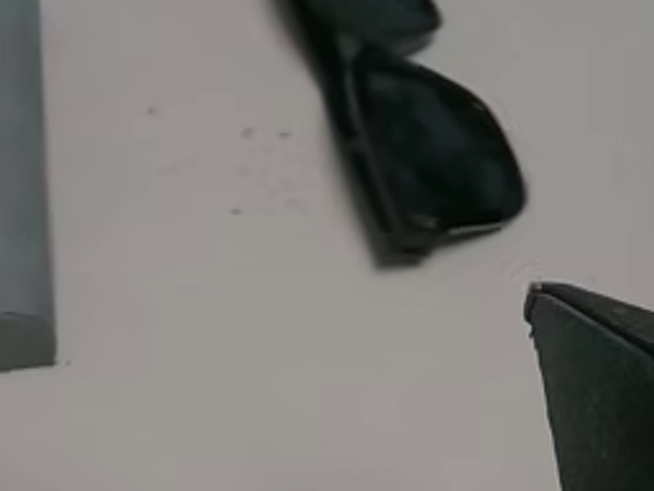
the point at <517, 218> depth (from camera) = 0.291 m.
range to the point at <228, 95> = 0.318 m.
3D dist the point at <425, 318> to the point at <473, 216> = 0.033 m.
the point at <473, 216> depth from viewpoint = 0.281 m.
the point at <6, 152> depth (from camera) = 0.266 m.
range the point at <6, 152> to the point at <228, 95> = 0.079 m.
